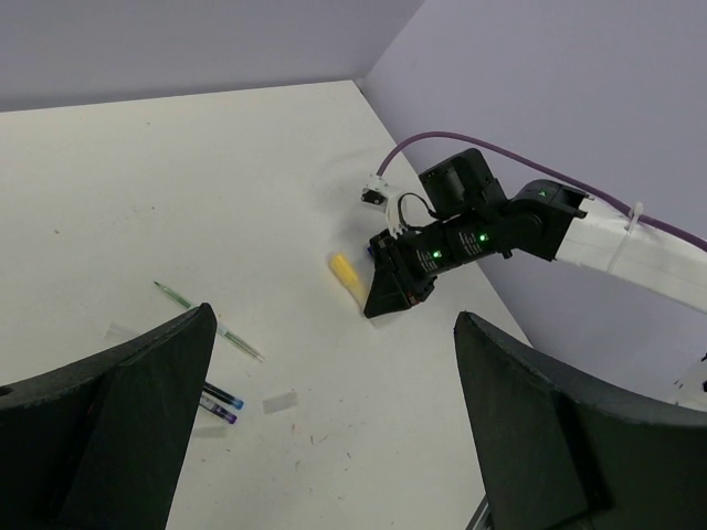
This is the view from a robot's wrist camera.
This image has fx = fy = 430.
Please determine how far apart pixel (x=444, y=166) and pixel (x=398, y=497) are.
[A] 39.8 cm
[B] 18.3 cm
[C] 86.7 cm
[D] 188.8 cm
A

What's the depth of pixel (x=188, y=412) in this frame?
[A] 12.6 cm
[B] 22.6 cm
A

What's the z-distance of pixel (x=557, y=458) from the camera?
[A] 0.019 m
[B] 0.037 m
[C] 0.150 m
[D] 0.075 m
D

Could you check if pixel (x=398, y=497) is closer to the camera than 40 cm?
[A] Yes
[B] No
B

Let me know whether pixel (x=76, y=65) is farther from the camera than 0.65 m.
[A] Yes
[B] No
B

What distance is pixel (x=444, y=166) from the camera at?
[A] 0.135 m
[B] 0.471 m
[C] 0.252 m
B

